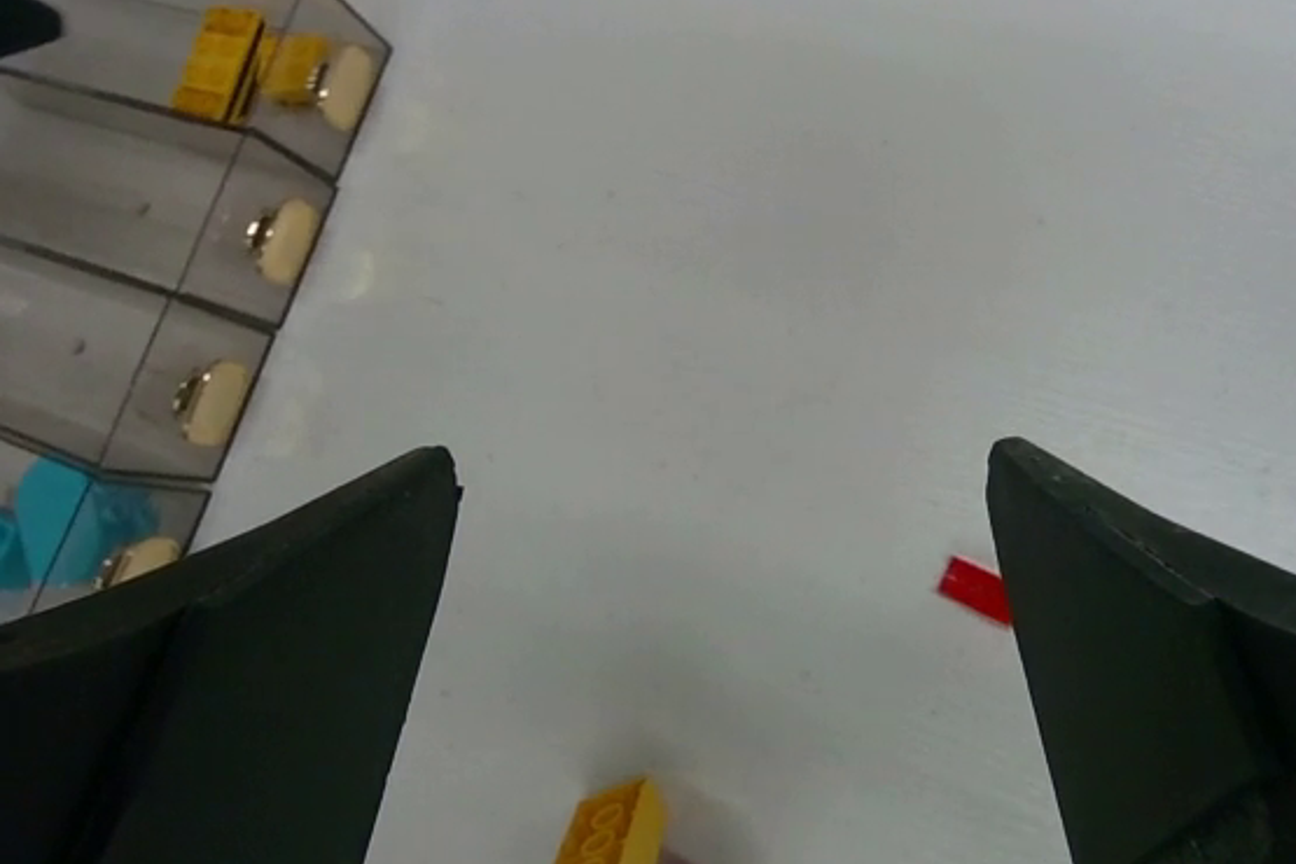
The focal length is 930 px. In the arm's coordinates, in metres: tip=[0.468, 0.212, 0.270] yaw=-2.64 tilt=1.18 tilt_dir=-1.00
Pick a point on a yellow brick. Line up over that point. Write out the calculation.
Yellow brick: at (615, 837)
Spot straight below the gripper: (852, 561)
Offset right in the picture: about -0.089 m
Offset up in the picture: about -0.098 m
Picture right, in the arm's axes = (cos(yaw), sin(yaw)) = (cos(-2.64), sin(-2.64)) = (-0.877, -0.481)
Picture up, in the arm's axes = (-sin(yaw), cos(yaw)) = (0.481, -0.877)
Move = offset right * picture right + offset up * picture up = -0.089 * (-0.877, -0.481) + (-0.098) * (0.481, -0.877) = (0.031, 0.129) m
Target = tip + move = (0.468, 0.212) + (0.031, 0.129) = (0.499, 0.341) m
Length of the move = sqrt(0.031^2 + 0.129^2) = 0.133 m
Lined up before the move (within 0.02 m)? 0.133 >= 0.02, so no
